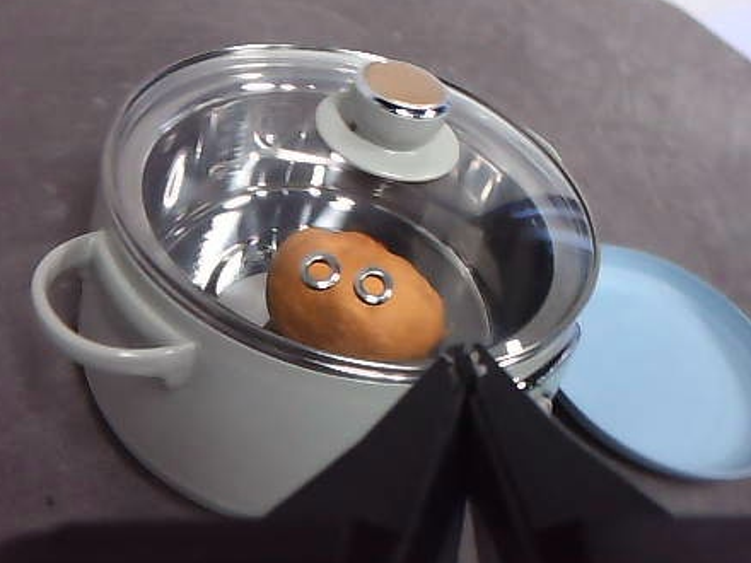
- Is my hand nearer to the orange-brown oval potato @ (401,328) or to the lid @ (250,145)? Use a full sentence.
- Looking at the orange-brown oval potato @ (401,328) and the lid @ (250,145), the one closer to the robot's fingers is the orange-brown oval potato.
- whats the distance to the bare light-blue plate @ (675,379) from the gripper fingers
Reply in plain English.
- Straight-line range from the fingertips to the bare light-blue plate @ (675,379): 0.443 m.
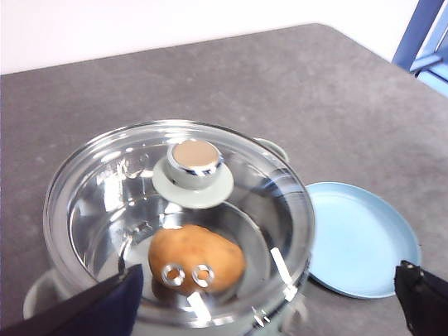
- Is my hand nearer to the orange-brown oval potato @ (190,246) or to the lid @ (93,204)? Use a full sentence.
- Looking at the orange-brown oval potato @ (190,246) and the lid @ (93,204), the one closer to the robot's fingers is the orange-brown oval potato.
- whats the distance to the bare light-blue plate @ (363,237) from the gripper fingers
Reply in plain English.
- Straight-line range from the fingertips to the bare light-blue plate @ (363,237): 0.443 m.
